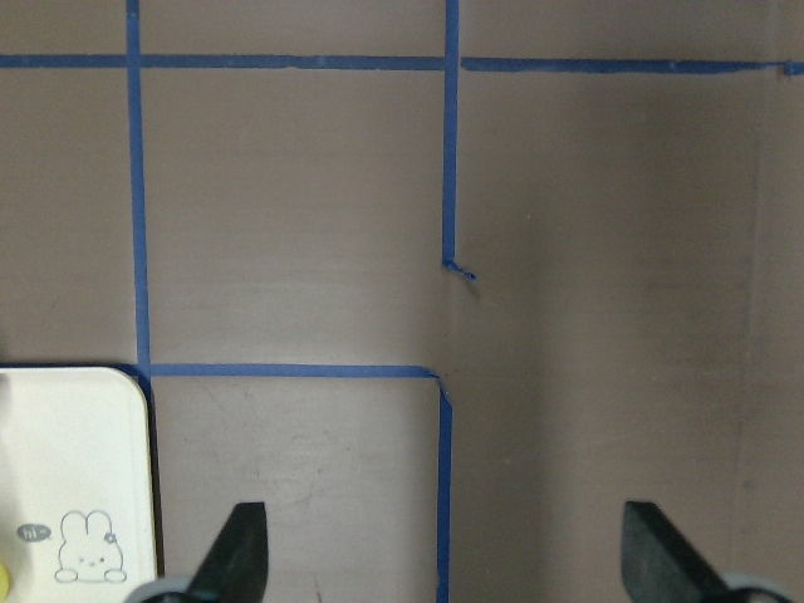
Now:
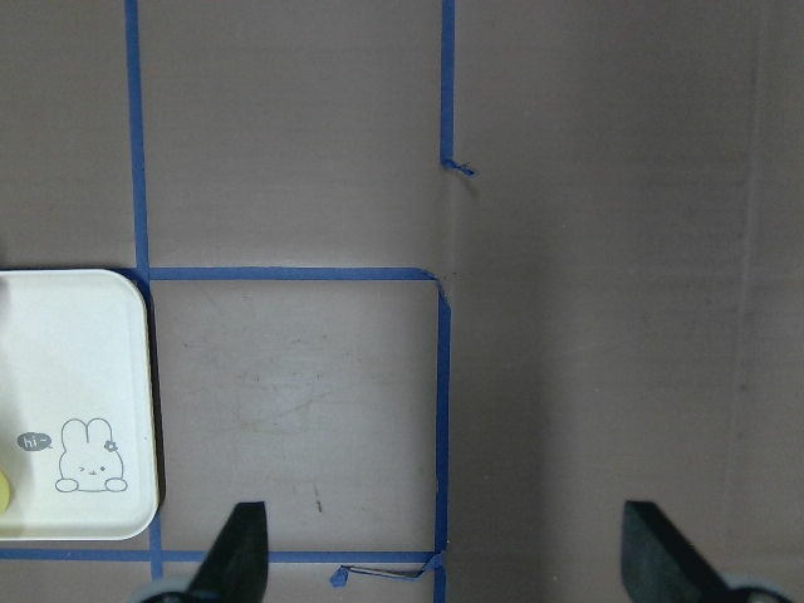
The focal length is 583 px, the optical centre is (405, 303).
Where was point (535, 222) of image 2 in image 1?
[537, 322]
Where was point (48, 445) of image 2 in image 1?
[47, 536]
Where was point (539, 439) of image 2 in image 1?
[540, 534]
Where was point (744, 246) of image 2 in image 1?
[746, 346]
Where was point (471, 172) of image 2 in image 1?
[472, 275]
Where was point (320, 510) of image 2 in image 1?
[320, 601]
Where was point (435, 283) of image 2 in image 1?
[436, 380]
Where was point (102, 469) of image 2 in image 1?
[101, 560]
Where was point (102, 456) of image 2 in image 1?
[101, 548]
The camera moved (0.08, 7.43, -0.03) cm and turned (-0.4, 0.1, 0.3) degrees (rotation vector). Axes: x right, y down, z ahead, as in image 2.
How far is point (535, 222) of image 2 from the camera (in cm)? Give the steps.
Same point in image 1: (537, 322)
Lens distortion: small
With the camera's turn undone = (537, 322) rotated by (0.4, -0.1, -0.3) degrees = (536, 317)
Disparity in y = 317 − 222 = 95 px
Pixels from centre = 317 − 303 = 14 px
Depth = (focal length × move down − pixels from centre × move ahead) / disparity = (583 × 7.43 − 14 × (-0.03)) / 95 = (4331.69 − (-0.42)) / 95 = 4332.11 / 95 = 45.6 cm
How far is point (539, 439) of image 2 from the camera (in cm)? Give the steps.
Same point in image 1: (540, 534)
Lens distortion: small
With the camera's turn undone = (540, 534) rotated by (0.4, -0.1, -0.3) degrees = (540, 529)
Disparity in y = 529 − 439 = 90 px
Pixels from centre = 529 − 303 = 226 px
Depth = (focal length × move down − pixels from centre × move ahead) / disparity = (583 × 7.43 − 226 × (-0.03)) / 90 = (4331.69 − (-6.78)) / 90 = 4338.47 / 90 = 48.2 cm
